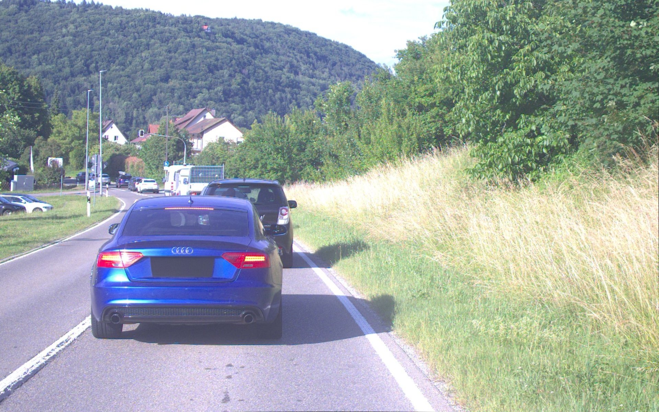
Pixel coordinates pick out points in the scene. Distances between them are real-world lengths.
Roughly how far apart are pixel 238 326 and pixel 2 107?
4483 cm

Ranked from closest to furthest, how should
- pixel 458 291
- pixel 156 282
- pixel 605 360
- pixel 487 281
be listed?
pixel 605 360 < pixel 156 282 < pixel 458 291 < pixel 487 281

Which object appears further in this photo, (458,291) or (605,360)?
(458,291)

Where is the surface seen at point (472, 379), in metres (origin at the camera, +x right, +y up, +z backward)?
(1.10, -1.33, -8.85)

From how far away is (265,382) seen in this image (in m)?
9.07

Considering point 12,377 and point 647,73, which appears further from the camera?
point 647,73

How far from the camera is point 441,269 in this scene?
684 inches

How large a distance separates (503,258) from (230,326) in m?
7.24

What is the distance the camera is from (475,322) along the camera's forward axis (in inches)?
461

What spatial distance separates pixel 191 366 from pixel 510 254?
26.7ft

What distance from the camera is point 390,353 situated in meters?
10.7

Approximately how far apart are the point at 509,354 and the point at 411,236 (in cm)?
1468

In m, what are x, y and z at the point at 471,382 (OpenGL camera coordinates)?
(1.06, -1.32, -8.64)

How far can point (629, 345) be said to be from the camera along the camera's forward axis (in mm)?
10273

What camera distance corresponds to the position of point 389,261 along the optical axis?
1961cm

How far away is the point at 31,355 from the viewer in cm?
1026

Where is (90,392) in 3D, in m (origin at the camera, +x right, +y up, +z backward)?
(-1.73, -1.38, -8.60)

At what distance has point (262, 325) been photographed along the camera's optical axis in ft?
35.1

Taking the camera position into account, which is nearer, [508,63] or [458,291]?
[458,291]

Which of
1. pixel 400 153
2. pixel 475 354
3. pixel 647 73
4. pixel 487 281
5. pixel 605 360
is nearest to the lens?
pixel 605 360

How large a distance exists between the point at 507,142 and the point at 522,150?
0.72m

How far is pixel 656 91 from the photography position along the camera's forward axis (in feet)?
69.1

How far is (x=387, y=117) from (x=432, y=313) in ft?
147
